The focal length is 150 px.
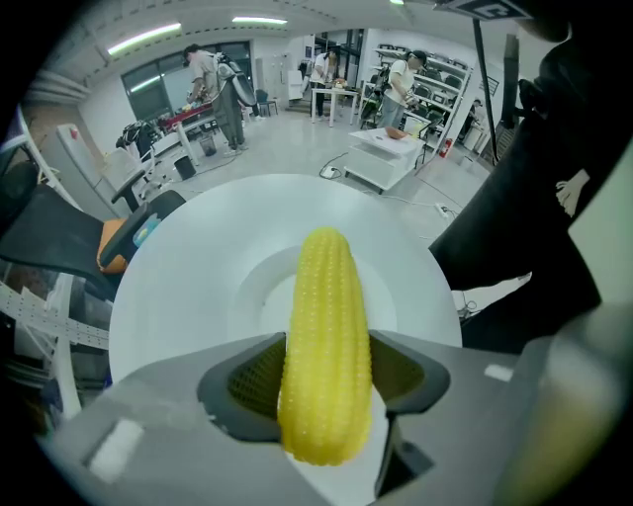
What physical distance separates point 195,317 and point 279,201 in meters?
0.205

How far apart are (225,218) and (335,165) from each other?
1673mm

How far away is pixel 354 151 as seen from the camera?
115.8 cm

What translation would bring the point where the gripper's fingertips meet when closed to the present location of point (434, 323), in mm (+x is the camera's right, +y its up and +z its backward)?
(123, -22, -30)

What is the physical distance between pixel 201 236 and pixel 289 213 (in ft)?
0.463

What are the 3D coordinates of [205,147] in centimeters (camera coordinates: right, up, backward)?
(-175.3, 168.2, -161.8)

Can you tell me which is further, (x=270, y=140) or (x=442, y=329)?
(x=270, y=140)

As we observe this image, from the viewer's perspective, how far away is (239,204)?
0.224 m

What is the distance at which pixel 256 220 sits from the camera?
21.0 cm

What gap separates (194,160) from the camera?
5.115 feet

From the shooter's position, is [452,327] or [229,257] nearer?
[452,327]

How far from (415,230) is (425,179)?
42.42 inches

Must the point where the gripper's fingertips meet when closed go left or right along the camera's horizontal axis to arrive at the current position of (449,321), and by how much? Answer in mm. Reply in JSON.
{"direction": "right", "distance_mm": 144}

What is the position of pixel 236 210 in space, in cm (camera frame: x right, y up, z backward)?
(-13.7, 7.9, -21.8)

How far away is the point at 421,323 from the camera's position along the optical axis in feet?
0.471

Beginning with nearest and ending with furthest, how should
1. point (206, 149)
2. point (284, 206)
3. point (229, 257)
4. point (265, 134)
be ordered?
point (229, 257) → point (284, 206) → point (206, 149) → point (265, 134)

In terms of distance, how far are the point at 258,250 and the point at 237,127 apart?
2522mm

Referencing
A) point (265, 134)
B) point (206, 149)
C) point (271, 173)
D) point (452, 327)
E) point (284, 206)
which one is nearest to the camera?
point (452, 327)

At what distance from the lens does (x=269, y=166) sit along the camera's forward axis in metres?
1.487

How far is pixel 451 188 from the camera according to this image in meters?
1.562

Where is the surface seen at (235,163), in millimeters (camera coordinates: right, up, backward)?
(-1070, 1197, -1548)

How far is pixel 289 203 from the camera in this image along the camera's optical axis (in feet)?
0.744

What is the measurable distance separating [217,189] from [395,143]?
1473mm

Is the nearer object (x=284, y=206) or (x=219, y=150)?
(x=284, y=206)

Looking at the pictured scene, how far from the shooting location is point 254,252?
0.616 ft

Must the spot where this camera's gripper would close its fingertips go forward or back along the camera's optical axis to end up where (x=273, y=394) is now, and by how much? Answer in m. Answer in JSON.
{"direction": "back", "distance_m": 0.029}

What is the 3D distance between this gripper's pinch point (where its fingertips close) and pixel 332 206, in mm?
177
